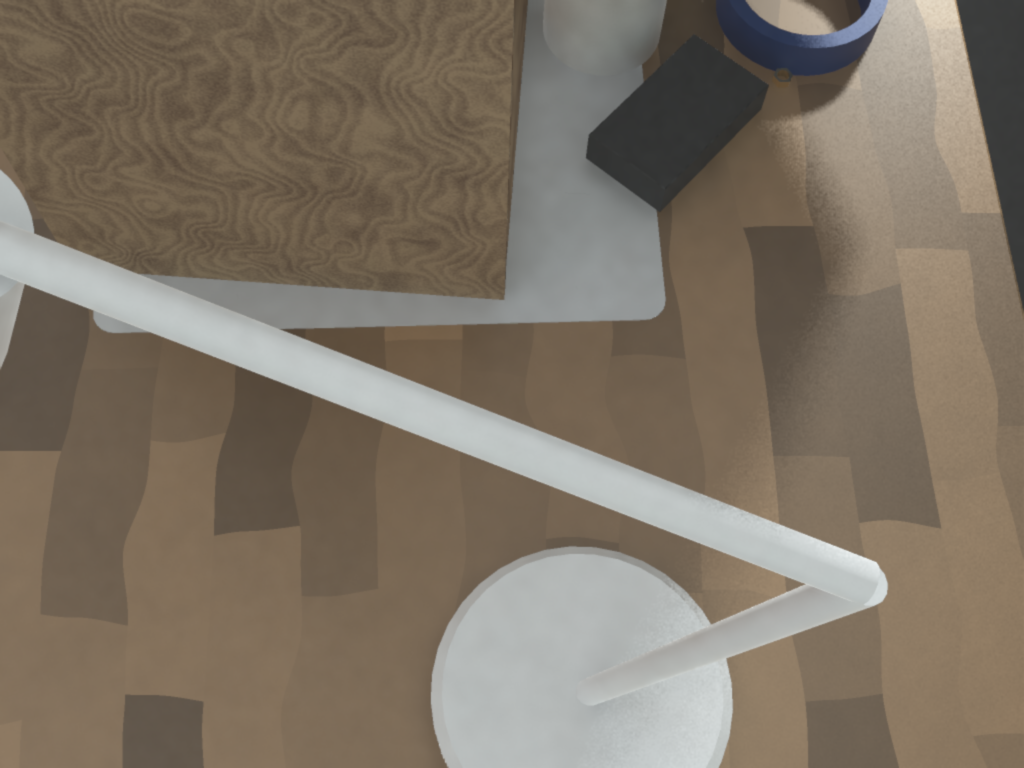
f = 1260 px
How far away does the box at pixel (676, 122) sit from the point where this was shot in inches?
26.3 inches

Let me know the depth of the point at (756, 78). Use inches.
26.9 inches

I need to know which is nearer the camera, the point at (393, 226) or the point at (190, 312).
The point at (190, 312)

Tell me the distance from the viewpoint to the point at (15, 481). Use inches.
23.7 inches

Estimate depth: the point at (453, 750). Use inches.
21.2 inches

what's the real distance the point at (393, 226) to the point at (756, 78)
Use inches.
9.0 inches

